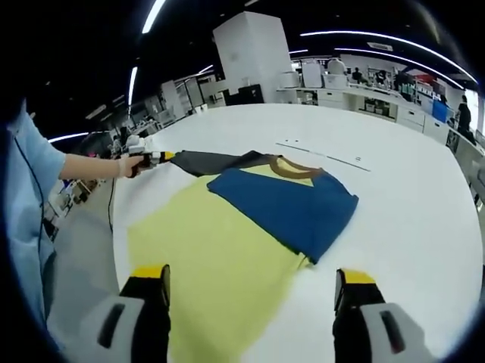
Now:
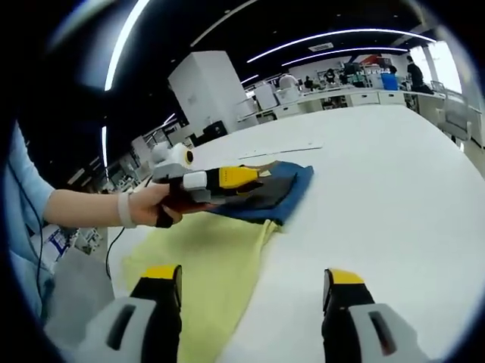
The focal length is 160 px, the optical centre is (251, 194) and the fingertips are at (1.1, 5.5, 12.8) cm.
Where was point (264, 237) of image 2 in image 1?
[294, 271]
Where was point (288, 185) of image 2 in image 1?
[330, 212]
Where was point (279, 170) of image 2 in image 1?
[322, 184]
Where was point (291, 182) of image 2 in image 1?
[334, 209]
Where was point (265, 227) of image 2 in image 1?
[299, 261]
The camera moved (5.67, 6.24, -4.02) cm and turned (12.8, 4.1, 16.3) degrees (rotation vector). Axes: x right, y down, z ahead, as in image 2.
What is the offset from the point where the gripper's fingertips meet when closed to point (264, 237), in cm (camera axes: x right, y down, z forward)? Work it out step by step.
Match in image 1: (294, 271)
Lens distortion: too large to triangulate
Estimated depth ≈ 20.5 cm
Right of the camera ≈ 1.7 cm
Down from the camera ≈ 5.8 cm
From the fingertips = (right, down, depth) − fingertips = (1.7, 5.8, 20.5) − (1.1, 5.5, 12.8) = (0.6, 0.3, 7.7) cm
Is that point where the fingertips would close? no
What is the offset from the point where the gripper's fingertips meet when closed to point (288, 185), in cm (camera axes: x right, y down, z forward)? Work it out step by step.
Match in image 1: (330, 212)
Lens distortion: small
Without the rotation = (330, 212) rotated by (-12.8, -4.1, -16.3) degrees = (326, 226)
Shift in y = 226 − 185 = 41 px
Pixels from centre = 226 − 194 = 32 px
Depth = (focal length × move down − pixels from centre × move ahead) / shift = (160 × 6.24 − 32 × (-4.02)) / 41 = (998.4 − (-128.64)) / 41 = 1127.04 / 41 = 27.5 cm
Right of the camera = (x − centre x) × depth / focal length = (288 − 251) × 27.5 / 160 = 6.4 cm
Down from the camera = (y − centre y) × depth / focal length = (185 − 194) × 27.5 / 160 = -1.5 cm
From the fingertips = (right, down, depth) − fingertips = (6.4, -1.5, 27.5) − (1.1, 5.5, 12.8) = (5.3, -7.0, 14.7) cm
Is that point where the fingertips would close? no
